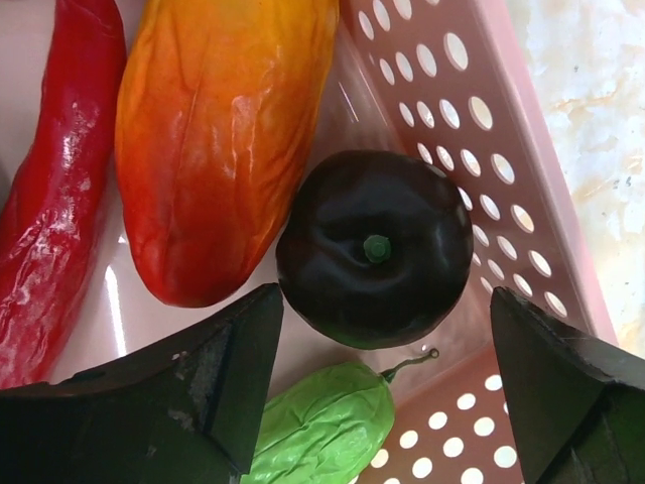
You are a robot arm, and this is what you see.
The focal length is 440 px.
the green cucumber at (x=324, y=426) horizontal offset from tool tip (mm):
left 20
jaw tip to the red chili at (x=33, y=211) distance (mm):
105
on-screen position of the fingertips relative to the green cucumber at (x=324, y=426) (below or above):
above
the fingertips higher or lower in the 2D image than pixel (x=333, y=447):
higher
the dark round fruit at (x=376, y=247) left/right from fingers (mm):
left 2
